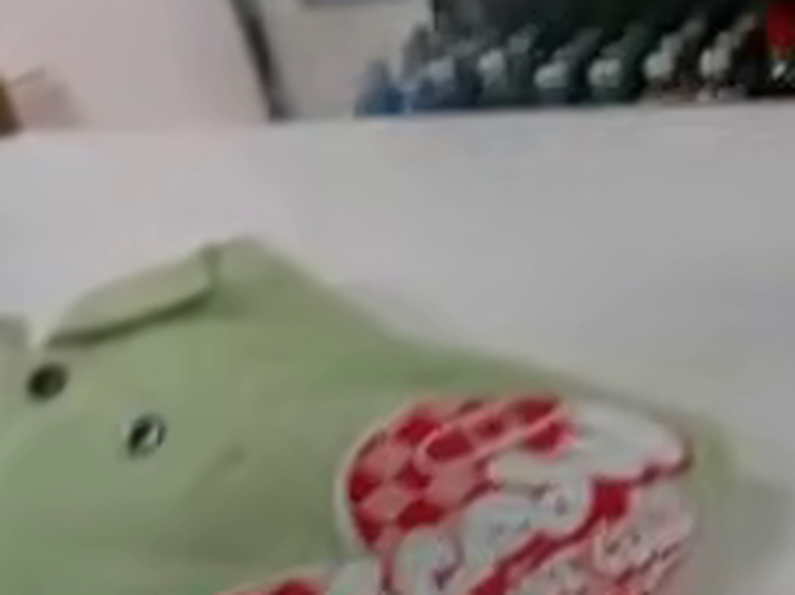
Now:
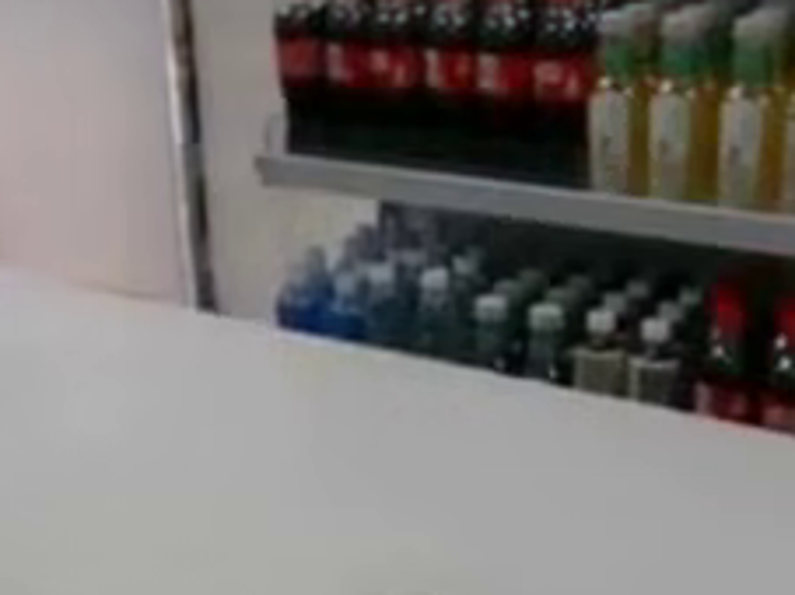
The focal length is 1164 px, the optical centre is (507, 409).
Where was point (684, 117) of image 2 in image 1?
out of view
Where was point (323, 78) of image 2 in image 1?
out of view
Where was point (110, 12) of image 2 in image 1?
out of view
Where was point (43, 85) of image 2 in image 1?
out of view
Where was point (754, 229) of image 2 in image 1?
out of view
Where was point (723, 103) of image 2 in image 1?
out of view
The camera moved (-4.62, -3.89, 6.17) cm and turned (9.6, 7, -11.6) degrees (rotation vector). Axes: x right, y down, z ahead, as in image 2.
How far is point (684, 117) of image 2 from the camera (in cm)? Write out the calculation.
In image 1: out of view, so can't triangulate
Depth by eye ≈ 122.8 cm
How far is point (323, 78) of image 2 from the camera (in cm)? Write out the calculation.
In image 1: out of view, so can't triangulate
Depth by eye ≈ 143.2 cm
